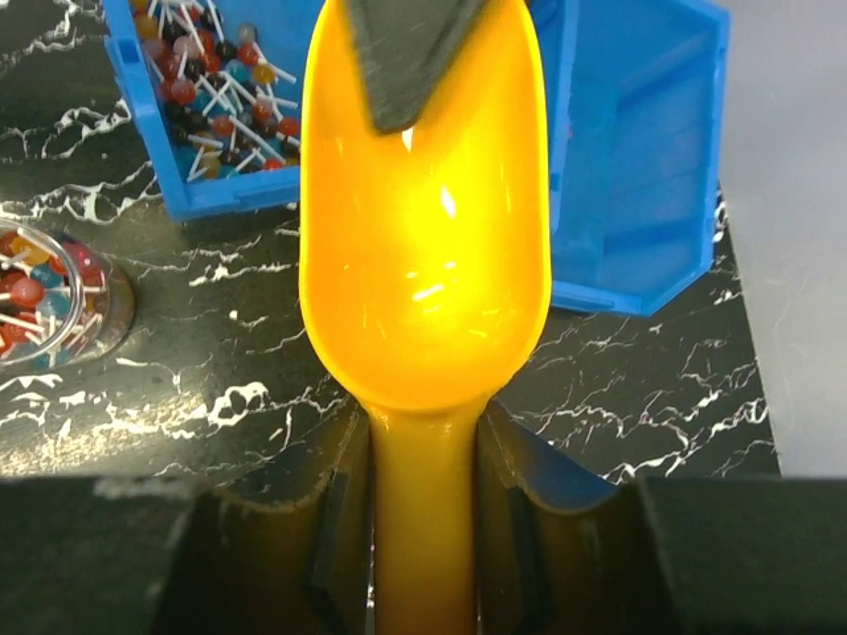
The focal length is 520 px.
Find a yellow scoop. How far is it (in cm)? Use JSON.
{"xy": [425, 234], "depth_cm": 13.5}
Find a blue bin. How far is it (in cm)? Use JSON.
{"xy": [639, 65], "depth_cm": 45.9}
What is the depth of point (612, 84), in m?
0.491
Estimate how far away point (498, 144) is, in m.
0.129
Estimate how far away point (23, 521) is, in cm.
3.6
